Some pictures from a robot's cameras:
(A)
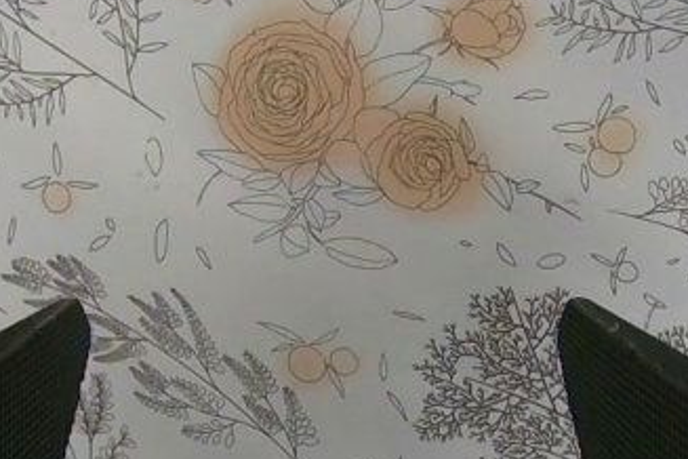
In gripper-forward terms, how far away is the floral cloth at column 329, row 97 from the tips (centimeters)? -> about 9.0 cm
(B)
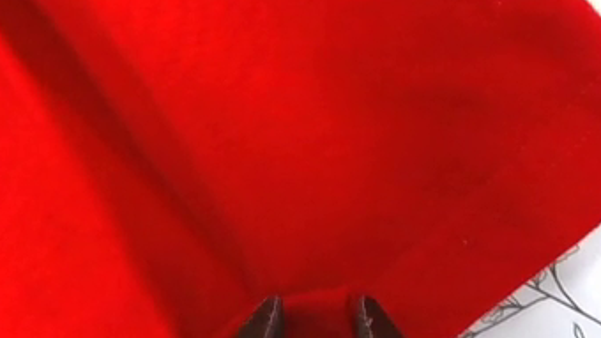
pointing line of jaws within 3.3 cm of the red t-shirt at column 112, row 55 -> no
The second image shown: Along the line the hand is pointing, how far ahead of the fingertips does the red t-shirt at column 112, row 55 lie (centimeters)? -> about 4.4 cm
